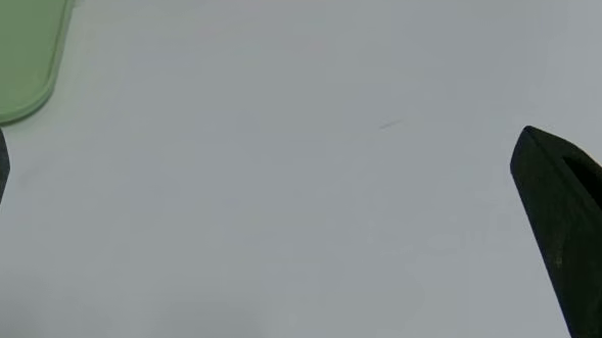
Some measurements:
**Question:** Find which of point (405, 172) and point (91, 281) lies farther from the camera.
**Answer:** Point (405, 172).

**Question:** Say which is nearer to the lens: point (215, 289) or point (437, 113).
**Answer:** Pretty sure it's point (215, 289).

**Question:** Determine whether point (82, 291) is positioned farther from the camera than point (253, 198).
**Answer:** no

